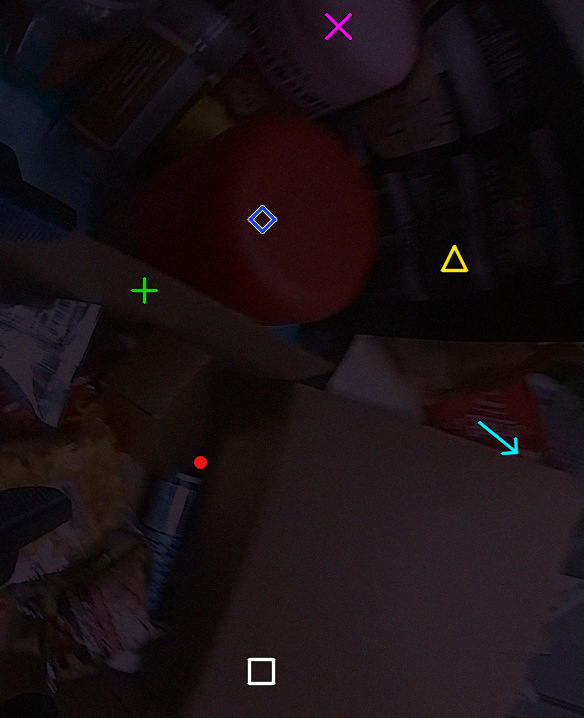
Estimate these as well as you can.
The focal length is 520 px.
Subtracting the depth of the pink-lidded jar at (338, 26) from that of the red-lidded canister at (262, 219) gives -36mm.
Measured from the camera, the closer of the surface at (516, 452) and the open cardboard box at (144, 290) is the open cardboard box at (144, 290).
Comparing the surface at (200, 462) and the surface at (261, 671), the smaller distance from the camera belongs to the surface at (261, 671).
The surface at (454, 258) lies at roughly 295mm from the camera.
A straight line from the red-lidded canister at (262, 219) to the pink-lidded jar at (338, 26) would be 140mm long.
